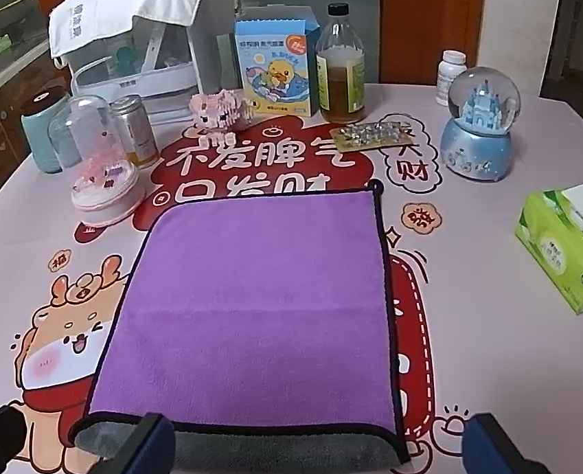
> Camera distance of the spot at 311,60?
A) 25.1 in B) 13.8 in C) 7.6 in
A) 25.1 in
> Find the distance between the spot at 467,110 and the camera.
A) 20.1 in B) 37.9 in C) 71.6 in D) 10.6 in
A) 20.1 in
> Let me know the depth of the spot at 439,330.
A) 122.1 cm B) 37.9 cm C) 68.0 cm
B) 37.9 cm
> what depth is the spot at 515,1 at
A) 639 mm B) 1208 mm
A) 639 mm
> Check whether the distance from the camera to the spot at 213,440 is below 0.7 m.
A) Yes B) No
A) Yes
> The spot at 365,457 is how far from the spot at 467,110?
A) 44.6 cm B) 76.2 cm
A) 44.6 cm
